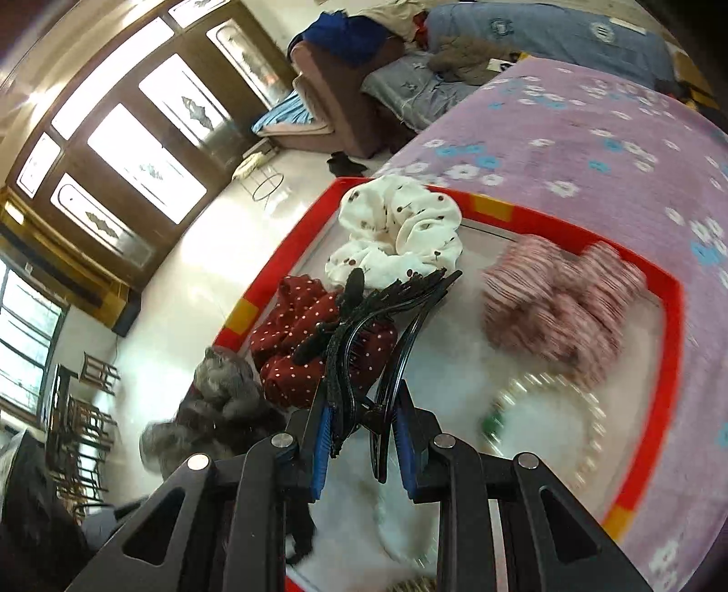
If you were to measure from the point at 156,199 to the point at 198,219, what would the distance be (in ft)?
1.932

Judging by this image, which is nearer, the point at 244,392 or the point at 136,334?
the point at 244,392

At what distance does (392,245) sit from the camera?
161 mm

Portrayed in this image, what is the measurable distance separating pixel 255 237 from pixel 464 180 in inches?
76.17

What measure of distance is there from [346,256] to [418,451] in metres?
0.112

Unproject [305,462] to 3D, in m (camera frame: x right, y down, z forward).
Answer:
(-0.015, 0.042, 0.071)

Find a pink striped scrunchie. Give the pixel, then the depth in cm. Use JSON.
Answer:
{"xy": [559, 305], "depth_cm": 10.3}

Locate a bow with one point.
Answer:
(364,328)

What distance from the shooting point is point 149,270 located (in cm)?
265.8

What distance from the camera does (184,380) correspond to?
1.559 m

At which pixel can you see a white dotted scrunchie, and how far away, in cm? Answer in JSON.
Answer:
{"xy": [399, 232], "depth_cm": 15.4}

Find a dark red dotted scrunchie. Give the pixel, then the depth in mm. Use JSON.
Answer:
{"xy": [286, 361], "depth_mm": 141}

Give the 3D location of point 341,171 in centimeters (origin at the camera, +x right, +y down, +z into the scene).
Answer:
(-10.9, -90.0, 160.4)

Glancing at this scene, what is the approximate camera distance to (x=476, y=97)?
263 millimetres

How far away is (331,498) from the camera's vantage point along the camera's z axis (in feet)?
0.432

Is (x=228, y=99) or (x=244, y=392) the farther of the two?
(x=228, y=99)

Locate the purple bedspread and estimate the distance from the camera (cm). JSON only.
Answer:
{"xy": [568, 136], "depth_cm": 17.9}

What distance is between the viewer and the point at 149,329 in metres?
2.161

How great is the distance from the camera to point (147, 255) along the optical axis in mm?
2562

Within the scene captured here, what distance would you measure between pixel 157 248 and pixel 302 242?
11.242 ft

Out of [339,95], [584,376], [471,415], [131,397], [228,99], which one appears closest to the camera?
[584,376]

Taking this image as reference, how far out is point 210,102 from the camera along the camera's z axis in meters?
2.085
